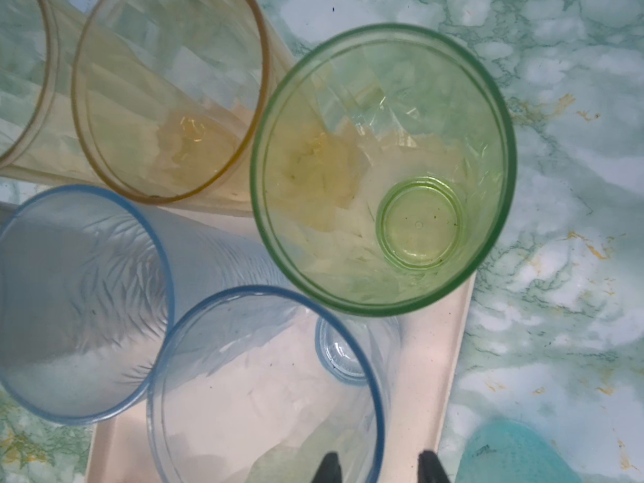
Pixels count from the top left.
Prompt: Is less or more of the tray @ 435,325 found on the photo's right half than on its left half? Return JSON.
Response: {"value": "more"}

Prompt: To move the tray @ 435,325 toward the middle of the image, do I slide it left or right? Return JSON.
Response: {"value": "left"}

